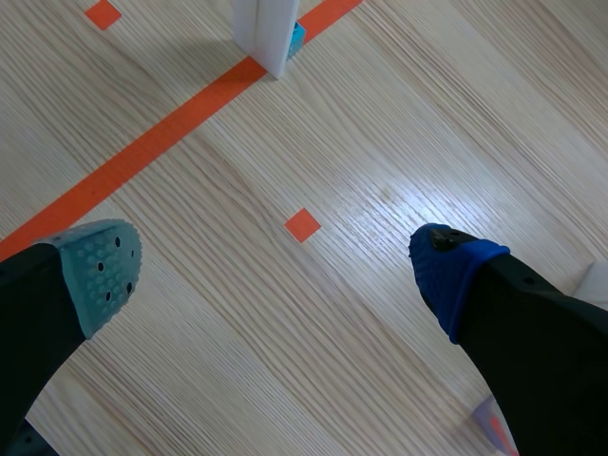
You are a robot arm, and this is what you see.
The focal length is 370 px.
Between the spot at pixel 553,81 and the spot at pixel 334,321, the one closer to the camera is the spot at pixel 334,321.
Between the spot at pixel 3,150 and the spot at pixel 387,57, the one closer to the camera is the spot at pixel 3,150.
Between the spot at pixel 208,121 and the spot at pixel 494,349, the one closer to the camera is the spot at pixel 494,349.
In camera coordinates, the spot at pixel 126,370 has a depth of 24 centimetres.
